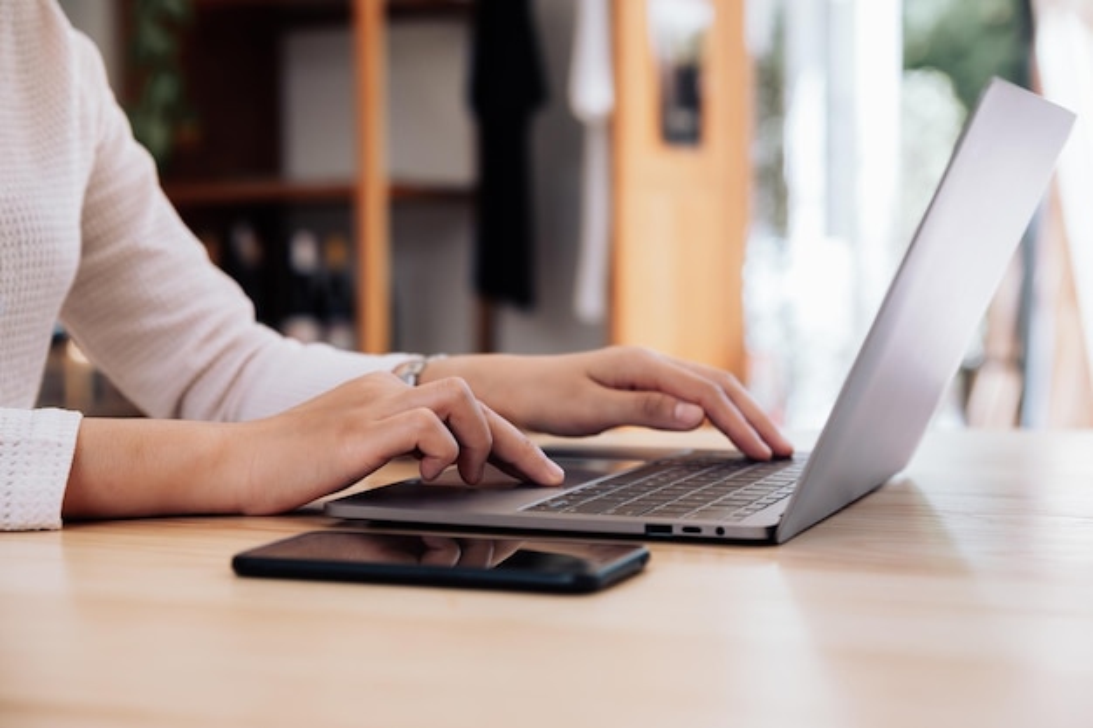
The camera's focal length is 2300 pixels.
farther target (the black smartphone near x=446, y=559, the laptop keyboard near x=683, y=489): laptop keyboard
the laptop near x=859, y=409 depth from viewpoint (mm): 969
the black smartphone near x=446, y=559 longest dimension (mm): 156
